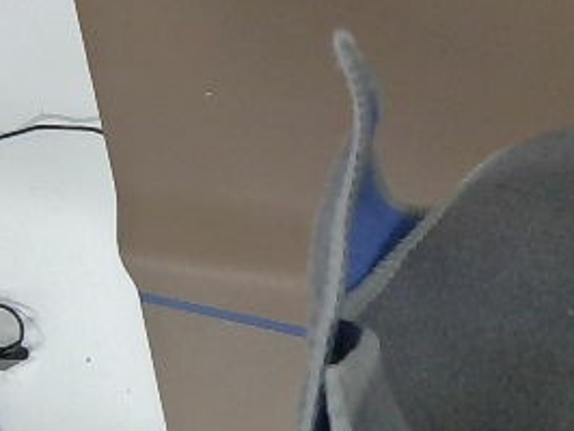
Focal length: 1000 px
Which sits closer to the camera, the point at column 186, row 313 or the point at column 46, row 406, in this frame? -> The point at column 186, row 313
Find out if the point at column 294, row 281 is farther than 90cm from the camera -> No
Tell me how far into the scene the point at column 542, row 326 sits, measured from the camera. Report lengths in cm. -> Roughly 20.2cm
How far is the point at column 5, row 360 from me, looking through this camera? Report lengths in cm. -> Roughly 111.6cm
